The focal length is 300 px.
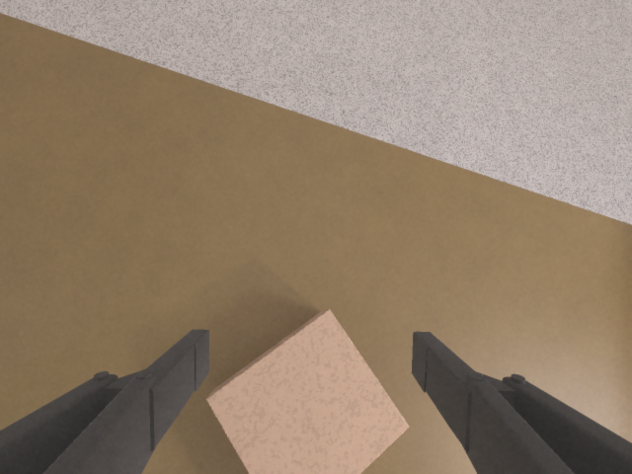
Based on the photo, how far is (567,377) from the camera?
1.298 feet

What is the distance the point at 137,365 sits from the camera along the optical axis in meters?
0.326

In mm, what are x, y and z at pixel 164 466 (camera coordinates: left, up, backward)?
(153, -231, -305)

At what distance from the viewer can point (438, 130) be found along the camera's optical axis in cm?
152.2

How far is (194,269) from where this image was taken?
0.364 metres

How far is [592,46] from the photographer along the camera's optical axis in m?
1.897

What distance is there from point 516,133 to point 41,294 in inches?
76.84

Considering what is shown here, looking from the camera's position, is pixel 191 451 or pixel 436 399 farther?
pixel 191 451

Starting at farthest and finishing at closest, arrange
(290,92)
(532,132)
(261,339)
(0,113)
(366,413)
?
(532,132) → (290,92) → (0,113) → (261,339) → (366,413)

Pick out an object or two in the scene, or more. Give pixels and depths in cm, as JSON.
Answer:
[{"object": "box", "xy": [308, 406], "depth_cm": 29.1}]

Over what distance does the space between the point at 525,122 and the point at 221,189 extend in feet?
6.029

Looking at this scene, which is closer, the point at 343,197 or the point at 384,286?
the point at 384,286

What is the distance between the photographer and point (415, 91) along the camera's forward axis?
1.573m

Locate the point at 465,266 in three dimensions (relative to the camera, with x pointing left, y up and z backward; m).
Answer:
(-0.207, -0.040, -0.419)

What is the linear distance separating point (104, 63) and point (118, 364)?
401mm

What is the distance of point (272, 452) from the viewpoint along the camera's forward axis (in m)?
0.276

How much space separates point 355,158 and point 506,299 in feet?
0.936

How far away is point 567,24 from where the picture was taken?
1.923m
